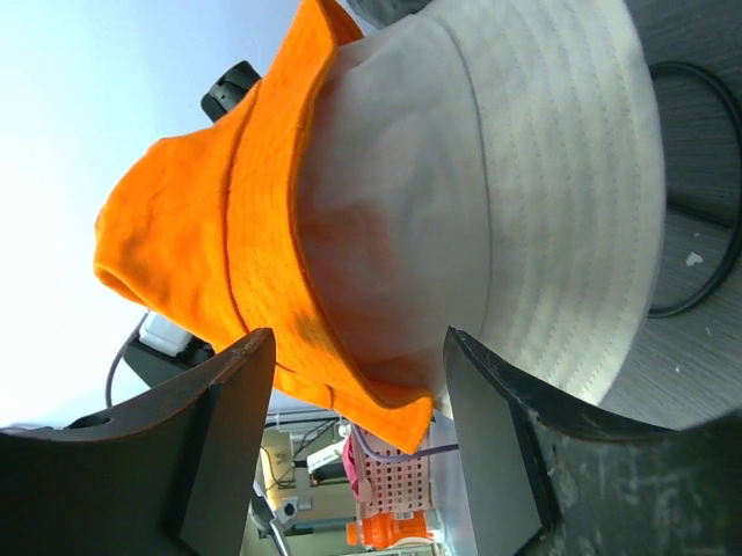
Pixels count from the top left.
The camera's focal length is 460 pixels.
From the camera's view, the orange brim @ column 197, row 220 is located, with respect to the hand, on the left.
The move from the beige hat @ column 545, row 175 to the orange brim @ column 197, row 220 in camera left/right, up/down and forward/back is 0.132 m to the left, 0.012 m down and 0.029 m forward.
